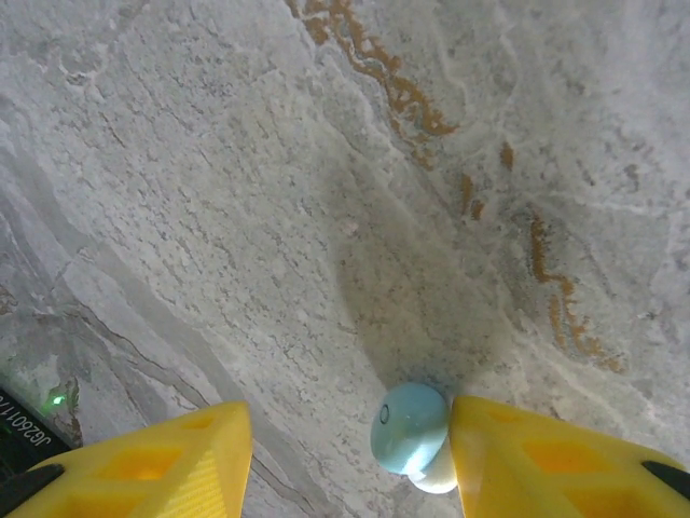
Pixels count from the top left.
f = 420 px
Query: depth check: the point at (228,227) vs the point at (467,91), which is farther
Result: The point at (228,227).
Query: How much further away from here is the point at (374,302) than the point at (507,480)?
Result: 32 mm.
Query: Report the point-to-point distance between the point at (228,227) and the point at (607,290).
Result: 84 mm.
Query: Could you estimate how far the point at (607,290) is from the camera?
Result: 74 mm.
